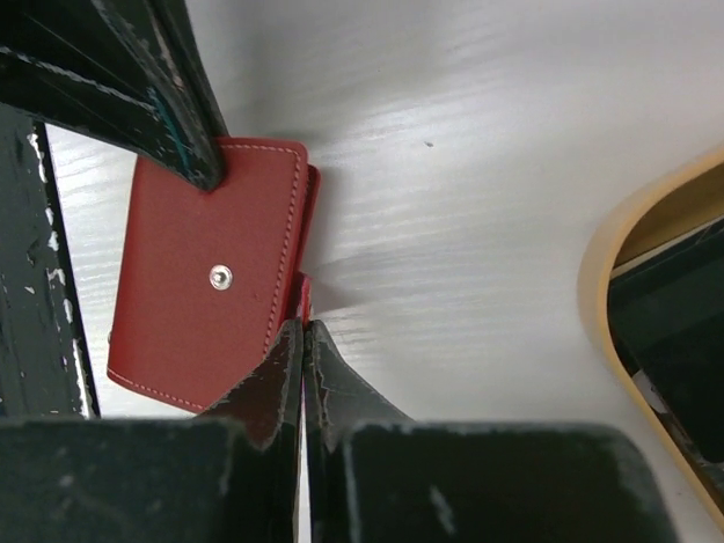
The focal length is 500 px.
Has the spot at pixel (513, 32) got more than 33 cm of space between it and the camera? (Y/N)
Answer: N
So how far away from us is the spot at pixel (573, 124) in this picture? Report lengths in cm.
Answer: 17.4
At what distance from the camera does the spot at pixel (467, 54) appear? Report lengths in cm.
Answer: 17.9
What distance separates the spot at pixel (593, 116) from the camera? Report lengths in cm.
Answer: 17.3
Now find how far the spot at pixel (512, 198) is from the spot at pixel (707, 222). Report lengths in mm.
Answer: 55
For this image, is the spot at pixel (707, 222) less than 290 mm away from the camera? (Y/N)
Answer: Y
